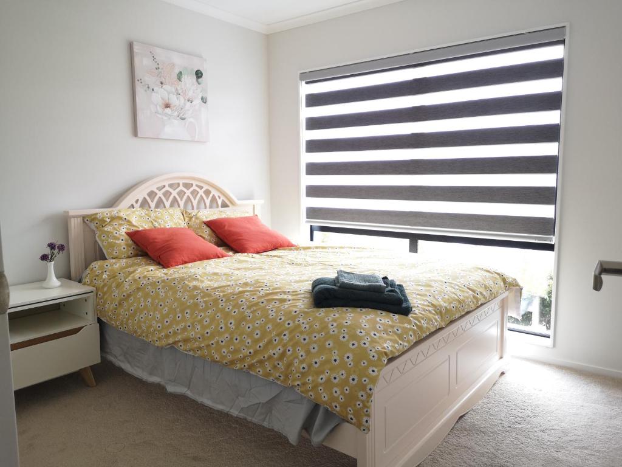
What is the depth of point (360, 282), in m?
2.201
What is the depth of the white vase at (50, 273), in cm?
289.8
